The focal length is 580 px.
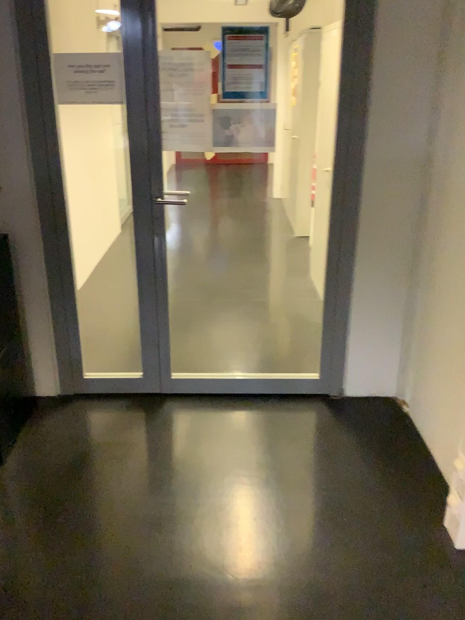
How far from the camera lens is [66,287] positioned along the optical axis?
2881 millimetres

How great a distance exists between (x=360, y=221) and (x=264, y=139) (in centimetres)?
59

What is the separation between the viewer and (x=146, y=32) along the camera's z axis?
96.8 inches

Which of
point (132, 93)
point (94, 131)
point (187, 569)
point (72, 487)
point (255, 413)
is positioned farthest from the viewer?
point (94, 131)

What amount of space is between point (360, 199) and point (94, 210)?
104 inches

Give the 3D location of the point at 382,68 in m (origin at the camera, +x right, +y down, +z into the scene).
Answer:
(0.64, -1.03, 2.48)

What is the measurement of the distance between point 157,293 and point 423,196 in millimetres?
1332

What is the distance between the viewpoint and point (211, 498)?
233cm

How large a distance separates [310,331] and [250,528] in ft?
6.12

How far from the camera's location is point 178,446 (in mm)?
2666

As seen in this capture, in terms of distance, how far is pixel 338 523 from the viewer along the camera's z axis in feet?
7.25

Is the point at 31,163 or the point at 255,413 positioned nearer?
the point at 31,163

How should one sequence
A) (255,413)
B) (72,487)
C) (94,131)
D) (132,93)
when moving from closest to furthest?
(72,487) → (132,93) → (255,413) → (94,131)

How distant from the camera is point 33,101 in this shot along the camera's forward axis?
8.32 feet

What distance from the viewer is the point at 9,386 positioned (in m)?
2.95

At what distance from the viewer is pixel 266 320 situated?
398 centimetres

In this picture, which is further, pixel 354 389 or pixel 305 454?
pixel 354 389

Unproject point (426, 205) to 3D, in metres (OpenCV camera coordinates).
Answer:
(0.88, -0.48, 2.65)

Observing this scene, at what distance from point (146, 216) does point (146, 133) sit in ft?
1.22

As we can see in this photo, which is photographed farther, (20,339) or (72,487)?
(20,339)

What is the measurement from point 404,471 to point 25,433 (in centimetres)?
172

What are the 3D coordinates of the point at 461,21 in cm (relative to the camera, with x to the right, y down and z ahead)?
(88, -110, 223)

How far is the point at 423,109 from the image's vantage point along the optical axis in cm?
253
